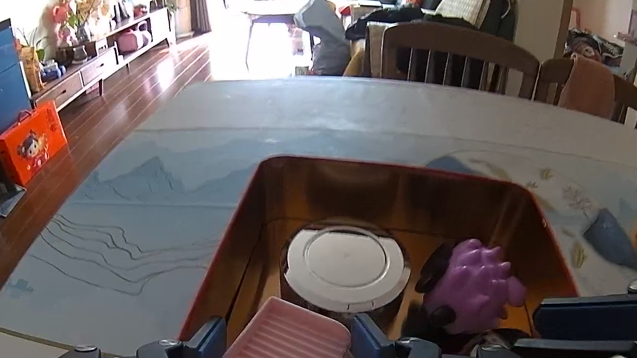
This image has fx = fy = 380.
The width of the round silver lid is 7.1 centimeters.
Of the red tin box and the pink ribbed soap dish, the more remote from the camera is the red tin box.
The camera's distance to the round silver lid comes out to 21.4 centimeters.
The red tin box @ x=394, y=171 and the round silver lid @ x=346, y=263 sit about 7.1 centimeters from each other.
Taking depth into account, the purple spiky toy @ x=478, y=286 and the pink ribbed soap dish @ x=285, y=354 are 10.3 centimeters apart.
